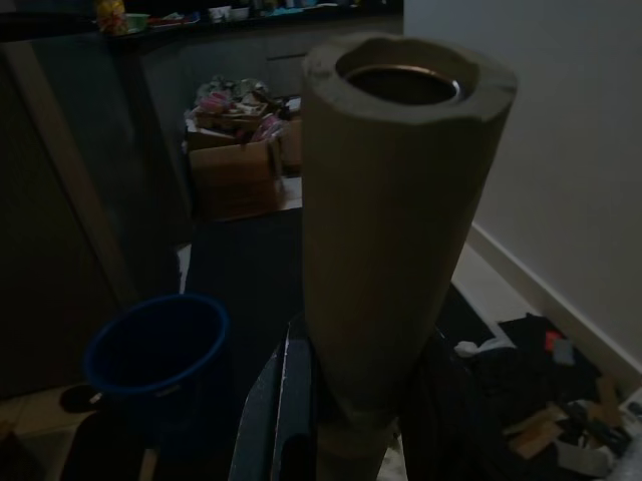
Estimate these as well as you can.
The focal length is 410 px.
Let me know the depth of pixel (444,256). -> ~6.2 cm
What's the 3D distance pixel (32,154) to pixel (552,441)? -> ~115.6 cm
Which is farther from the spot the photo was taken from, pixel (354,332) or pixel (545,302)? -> pixel (545,302)
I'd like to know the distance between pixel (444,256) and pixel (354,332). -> ~1.9 cm
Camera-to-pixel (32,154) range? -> ~78.0 cm
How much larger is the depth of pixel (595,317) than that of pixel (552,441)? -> ~13.3 cm
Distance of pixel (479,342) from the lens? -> ~105.1 cm
